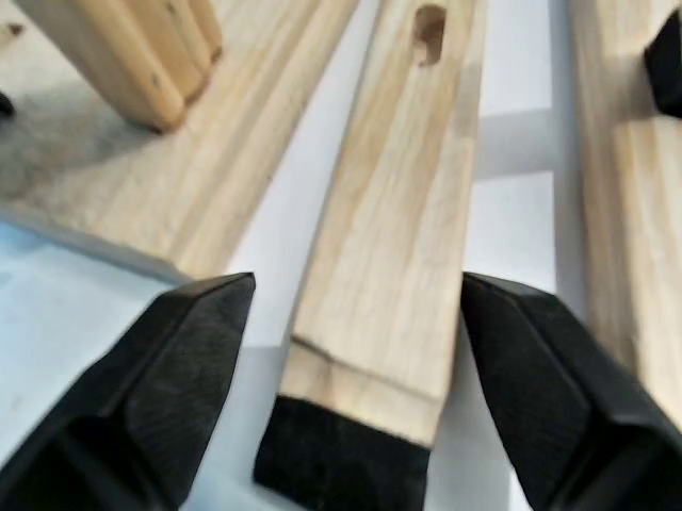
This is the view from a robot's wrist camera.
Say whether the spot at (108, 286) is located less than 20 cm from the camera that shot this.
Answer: yes
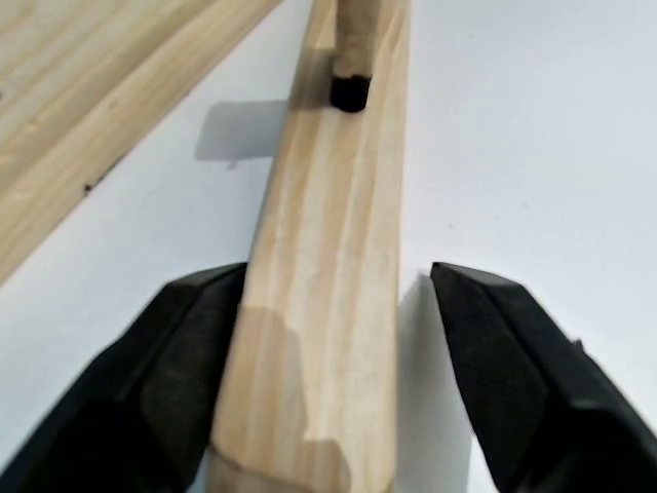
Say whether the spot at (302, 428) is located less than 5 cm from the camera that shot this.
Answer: no
